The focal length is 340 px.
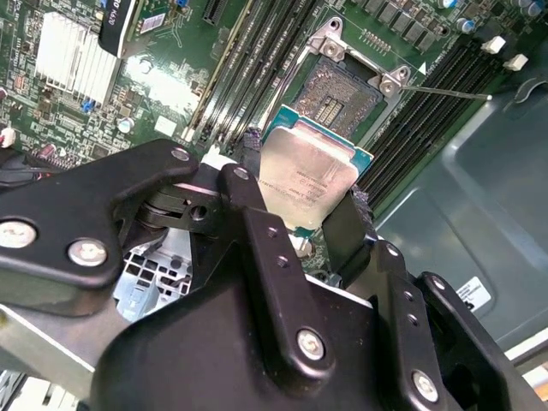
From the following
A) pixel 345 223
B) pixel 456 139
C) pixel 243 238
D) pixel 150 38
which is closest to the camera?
pixel 243 238

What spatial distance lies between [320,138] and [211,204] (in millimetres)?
59

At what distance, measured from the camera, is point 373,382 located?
0.070 meters

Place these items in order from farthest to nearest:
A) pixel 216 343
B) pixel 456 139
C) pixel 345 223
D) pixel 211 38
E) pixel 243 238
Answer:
pixel 456 139 > pixel 211 38 > pixel 345 223 > pixel 243 238 > pixel 216 343

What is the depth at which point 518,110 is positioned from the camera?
213 mm

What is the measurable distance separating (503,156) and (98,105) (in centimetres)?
26.8

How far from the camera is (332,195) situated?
0.149 metres

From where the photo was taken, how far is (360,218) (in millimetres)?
135

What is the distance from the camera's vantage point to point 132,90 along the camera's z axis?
0.756 ft

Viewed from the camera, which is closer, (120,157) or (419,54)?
(120,157)

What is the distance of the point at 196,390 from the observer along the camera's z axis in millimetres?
52

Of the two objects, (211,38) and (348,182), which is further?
(211,38)

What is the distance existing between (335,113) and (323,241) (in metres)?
0.119

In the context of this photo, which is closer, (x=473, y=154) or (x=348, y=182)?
(x=348, y=182)

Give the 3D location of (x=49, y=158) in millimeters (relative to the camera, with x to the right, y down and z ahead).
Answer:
(-170, -34, 256)

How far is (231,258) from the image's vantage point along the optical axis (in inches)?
3.44

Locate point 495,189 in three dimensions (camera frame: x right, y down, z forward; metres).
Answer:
(0.133, -0.008, 0.201)

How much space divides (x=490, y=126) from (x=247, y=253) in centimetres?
22.5

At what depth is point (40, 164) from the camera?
0.256 metres

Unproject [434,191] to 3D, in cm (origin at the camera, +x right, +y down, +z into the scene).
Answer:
(11.7, -0.9, 24.5)

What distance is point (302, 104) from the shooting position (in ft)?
0.764

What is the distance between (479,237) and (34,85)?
300 millimetres
